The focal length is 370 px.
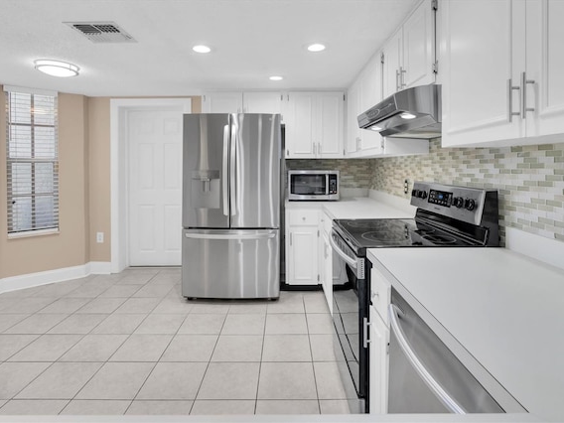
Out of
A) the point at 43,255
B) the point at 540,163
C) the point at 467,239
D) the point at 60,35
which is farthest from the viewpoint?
the point at 43,255

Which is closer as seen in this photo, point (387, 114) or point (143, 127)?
point (387, 114)

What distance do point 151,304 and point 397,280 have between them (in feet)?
9.35

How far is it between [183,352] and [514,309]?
219 centimetres

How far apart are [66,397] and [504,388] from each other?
7.41ft

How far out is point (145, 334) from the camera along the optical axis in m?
2.88

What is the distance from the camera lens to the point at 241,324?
10.0 ft

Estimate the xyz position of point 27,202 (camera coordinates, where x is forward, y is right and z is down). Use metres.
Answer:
(4.07, -2.78, -0.10)

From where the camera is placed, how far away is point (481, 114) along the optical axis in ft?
4.15

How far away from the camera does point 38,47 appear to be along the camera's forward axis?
8.94 feet

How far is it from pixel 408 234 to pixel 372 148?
41.4 inches

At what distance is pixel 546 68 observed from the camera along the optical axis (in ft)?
3.14

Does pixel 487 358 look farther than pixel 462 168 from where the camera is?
No

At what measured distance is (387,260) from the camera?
1.52 metres

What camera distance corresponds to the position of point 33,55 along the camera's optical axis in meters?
2.91

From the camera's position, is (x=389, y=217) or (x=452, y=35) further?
(x=389, y=217)

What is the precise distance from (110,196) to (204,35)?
9.06 ft

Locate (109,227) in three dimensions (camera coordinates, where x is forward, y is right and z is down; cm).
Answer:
(456, -211, 20)

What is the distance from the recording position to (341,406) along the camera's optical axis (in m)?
1.97

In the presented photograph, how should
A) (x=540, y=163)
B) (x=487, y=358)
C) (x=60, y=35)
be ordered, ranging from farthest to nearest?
1. (x=60, y=35)
2. (x=540, y=163)
3. (x=487, y=358)

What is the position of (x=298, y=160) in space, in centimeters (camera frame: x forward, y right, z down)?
(438, 19, -60)

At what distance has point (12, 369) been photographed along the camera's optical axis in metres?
2.36

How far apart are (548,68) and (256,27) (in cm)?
180
